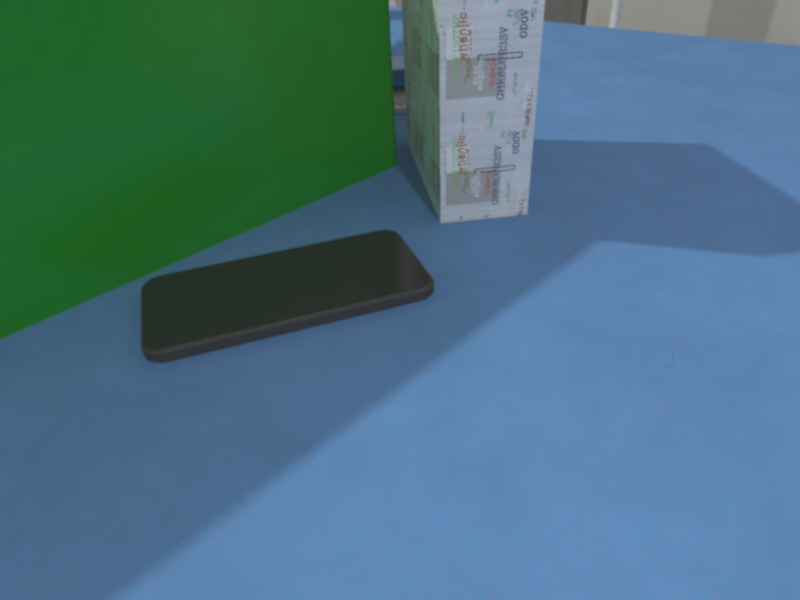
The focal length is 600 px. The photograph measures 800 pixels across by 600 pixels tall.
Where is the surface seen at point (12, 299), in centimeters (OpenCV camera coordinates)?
(-19.2, 0.0, 29.9)

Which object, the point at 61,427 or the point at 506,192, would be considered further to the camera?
the point at 506,192

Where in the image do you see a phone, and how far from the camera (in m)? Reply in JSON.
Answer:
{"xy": [278, 294], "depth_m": 0.309}

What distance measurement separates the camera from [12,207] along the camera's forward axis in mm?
283

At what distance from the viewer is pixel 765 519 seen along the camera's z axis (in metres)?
0.200

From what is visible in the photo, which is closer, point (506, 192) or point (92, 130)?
point (92, 130)

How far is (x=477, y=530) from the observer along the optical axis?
0.661 feet

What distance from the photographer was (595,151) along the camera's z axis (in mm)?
468

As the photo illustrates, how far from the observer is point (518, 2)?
1.027 feet

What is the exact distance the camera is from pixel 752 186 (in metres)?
0.405

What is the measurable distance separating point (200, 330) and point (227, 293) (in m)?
0.031

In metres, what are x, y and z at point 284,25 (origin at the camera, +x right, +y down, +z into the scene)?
(-0.067, -0.159, 0.350)

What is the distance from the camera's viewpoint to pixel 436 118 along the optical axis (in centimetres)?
35.2

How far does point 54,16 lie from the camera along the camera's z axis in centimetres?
26.7

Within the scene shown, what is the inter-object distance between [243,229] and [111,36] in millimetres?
131

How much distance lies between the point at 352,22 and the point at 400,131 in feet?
0.487

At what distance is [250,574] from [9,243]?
204 millimetres

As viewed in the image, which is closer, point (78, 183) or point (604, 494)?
point (604, 494)
